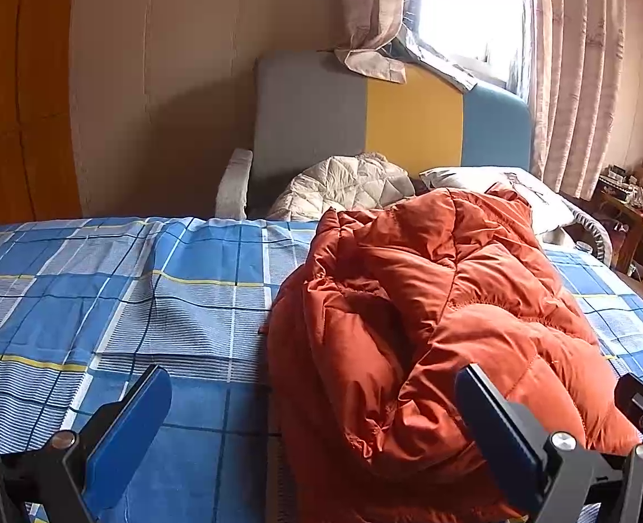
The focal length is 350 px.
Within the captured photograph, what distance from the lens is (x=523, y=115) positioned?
1201 mm

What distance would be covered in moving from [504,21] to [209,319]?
176.4 centimetres

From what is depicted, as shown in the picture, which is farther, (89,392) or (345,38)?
(345,38)

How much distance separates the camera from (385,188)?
1017 mm

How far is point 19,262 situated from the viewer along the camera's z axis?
0.40m

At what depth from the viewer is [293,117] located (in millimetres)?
1078

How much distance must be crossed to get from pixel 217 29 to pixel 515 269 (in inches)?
56.45

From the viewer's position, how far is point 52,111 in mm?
1057

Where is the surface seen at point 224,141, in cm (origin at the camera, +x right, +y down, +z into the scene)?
(-40.6, -51.2, 137.0)

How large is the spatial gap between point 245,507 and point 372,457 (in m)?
0.10

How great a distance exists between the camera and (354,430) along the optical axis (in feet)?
0.61

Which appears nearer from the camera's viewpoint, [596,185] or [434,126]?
[434,126]

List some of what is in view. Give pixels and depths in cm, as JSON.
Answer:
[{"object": "orange puffer jacket", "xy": [429, 346], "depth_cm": 20.9}, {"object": "blue plaid bed", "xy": [59, 324], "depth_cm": 30.6}]

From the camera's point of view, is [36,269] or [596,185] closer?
[36,269]

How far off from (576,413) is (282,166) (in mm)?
1083

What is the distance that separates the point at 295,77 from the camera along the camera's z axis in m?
1.04

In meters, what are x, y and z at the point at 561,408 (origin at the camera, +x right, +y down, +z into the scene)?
(0.146, 0.086, 0.157)

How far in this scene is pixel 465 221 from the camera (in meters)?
0.32
